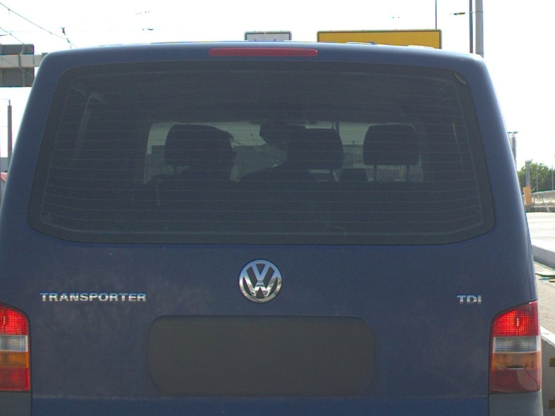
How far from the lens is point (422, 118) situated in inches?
199

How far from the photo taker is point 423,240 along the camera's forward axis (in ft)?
16.6

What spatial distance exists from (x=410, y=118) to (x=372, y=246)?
0.41 meters

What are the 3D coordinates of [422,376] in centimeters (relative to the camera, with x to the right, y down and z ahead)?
(44, 51, 498)

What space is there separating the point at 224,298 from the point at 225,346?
147mm

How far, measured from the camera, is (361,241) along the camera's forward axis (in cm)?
503

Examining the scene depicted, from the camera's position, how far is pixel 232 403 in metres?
5.00

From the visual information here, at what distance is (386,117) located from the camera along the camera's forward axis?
507 centimetres

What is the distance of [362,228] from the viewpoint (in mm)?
5069

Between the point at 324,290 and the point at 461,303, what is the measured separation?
422 mm

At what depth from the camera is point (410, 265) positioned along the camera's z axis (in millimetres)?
5043

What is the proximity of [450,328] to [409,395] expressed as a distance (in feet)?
0.79

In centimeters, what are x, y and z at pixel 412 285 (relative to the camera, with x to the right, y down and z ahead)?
(41, 23, 499)

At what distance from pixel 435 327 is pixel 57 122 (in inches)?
52.5

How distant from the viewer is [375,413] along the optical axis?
4.98 metres

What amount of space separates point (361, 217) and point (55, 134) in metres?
0.99

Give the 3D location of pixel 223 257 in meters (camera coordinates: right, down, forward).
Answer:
(-0.17, 0.15, 5.05)

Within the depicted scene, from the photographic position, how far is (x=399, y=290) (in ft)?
16.4
